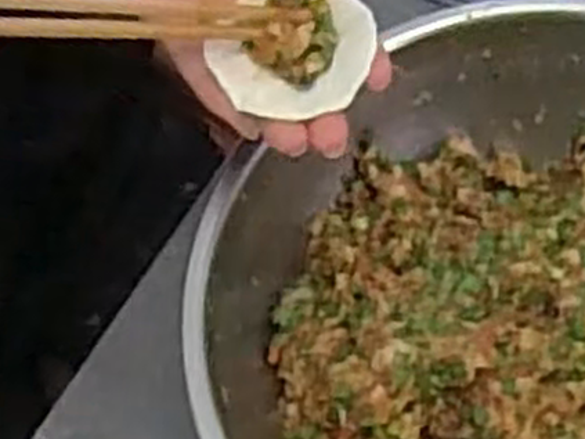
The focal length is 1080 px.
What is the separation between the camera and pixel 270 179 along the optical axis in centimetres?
45.2

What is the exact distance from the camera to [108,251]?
29.63 inches

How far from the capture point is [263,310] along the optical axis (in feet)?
1.497

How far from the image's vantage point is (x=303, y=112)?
390mm

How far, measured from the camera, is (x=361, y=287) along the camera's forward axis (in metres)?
0.443

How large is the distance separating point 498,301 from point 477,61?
0.371 feet

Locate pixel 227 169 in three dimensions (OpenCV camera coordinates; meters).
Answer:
(-0.026, -0.020, 0.441)

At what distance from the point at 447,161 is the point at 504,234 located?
0.201 feet

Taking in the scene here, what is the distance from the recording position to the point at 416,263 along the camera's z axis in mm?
442

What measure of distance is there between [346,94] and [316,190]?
0.093 meters

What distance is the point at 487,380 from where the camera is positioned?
16.43 inches

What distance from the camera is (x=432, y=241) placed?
1.461 feet

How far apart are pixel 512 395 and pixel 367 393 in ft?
0.186

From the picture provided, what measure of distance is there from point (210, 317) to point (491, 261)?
116mm

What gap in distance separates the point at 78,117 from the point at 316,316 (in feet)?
1.113

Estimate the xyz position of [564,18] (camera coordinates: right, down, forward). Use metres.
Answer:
(0.116, -0.085, 0.461)

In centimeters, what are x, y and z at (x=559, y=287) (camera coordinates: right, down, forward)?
(10.7, 2.7, 42.7)

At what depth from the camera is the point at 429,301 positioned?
0.435m
